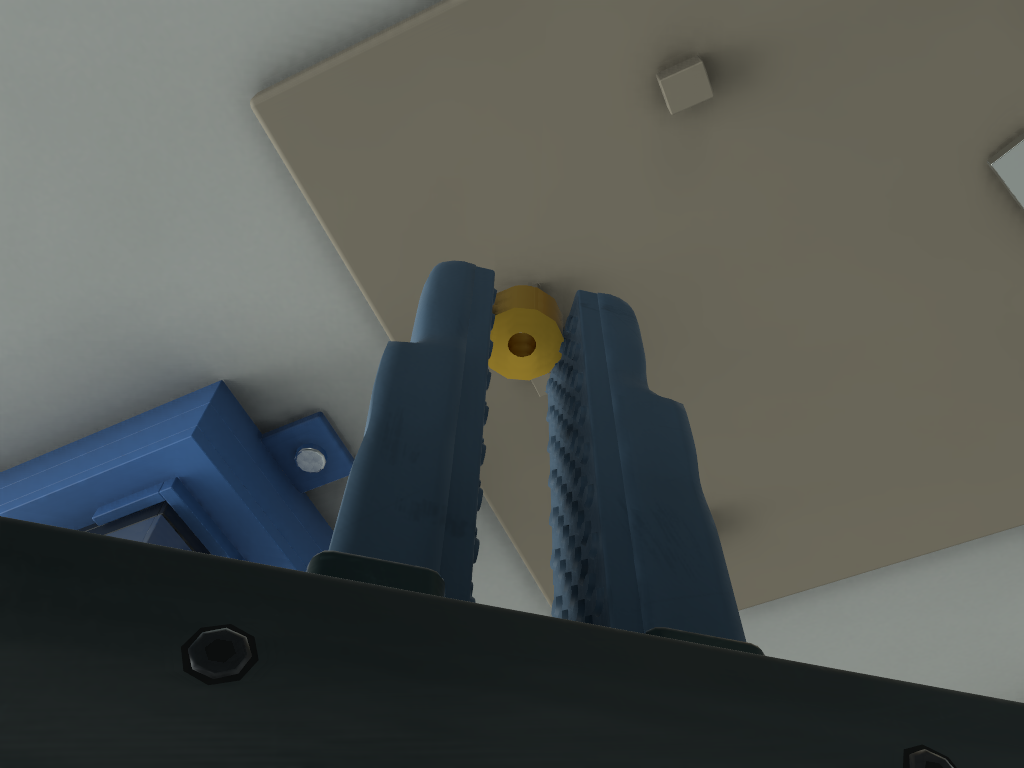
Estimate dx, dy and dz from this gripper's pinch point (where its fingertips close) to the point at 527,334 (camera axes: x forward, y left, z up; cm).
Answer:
(0.3, -0.1, -0.1)

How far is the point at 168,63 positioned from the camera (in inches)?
8.80

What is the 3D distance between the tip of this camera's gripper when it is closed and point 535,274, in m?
0.094

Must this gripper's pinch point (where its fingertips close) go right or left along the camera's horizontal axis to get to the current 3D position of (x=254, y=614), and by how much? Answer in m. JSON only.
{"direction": "left", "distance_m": 0.019}

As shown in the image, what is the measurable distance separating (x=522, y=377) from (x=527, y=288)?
0.049ft

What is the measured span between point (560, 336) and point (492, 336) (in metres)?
0.011

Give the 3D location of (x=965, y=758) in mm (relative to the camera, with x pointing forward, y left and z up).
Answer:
(65, -33, -27)

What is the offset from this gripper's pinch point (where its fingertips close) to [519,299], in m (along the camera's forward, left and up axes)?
(-0.006, 0.001, 0.004)

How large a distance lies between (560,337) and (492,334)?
0.011 m

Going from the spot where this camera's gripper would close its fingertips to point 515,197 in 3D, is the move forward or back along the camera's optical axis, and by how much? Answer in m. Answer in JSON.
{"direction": "forward", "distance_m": 0.080}

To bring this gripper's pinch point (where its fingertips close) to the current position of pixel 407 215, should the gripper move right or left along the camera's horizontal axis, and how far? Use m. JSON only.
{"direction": "left", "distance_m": 0.029}

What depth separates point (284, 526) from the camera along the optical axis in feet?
0.904

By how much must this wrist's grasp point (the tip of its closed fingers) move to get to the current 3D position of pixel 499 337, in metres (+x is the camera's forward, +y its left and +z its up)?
(-0.005, 0.004, -0.002)

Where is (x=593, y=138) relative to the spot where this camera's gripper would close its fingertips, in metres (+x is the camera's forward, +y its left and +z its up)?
(0.072, -0.019, 0.052)

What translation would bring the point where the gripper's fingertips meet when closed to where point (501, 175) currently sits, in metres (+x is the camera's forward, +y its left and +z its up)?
(0.077, 0.004, 0.044)

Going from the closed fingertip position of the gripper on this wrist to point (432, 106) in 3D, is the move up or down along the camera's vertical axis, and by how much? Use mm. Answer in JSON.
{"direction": "up", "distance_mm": 59}

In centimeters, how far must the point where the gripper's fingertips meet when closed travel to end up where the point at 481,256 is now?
9.3

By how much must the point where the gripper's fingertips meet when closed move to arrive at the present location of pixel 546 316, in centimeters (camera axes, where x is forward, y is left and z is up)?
(-0.8, -0.4, 0.2)

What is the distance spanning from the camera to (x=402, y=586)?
0.079 meters

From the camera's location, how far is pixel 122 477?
0.255 m
